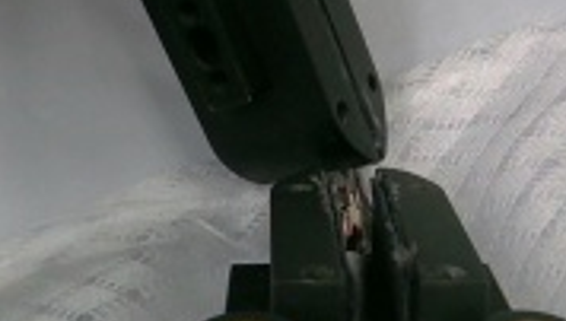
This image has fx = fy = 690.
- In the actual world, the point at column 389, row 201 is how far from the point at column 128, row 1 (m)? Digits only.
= 0.085
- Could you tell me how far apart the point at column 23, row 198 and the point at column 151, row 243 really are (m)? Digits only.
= 0.036
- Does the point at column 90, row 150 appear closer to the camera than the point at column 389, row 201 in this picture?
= no
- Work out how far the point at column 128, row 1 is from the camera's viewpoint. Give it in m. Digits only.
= 0.147
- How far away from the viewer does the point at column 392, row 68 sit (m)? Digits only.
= 0.131
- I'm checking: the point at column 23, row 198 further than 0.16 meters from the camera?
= no
